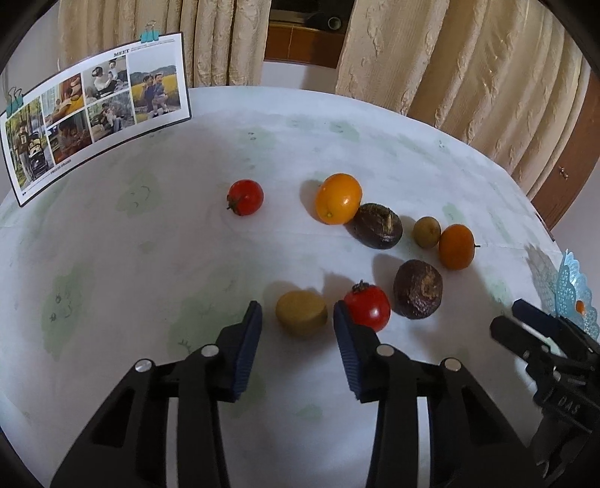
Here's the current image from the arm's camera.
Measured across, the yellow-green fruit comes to 3 cm.
